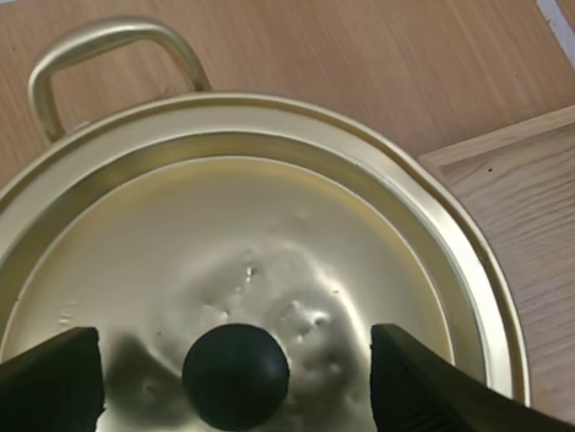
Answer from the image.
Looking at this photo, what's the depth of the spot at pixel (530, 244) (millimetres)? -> 223
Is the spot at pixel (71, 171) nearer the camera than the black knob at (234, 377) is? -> No
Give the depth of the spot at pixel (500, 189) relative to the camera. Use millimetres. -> 228
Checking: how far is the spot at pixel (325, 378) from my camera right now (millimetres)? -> 131
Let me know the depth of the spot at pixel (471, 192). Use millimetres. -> 226
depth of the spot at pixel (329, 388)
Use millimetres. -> 130
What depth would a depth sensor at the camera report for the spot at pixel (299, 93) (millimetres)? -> 240
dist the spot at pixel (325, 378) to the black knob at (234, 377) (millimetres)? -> 35
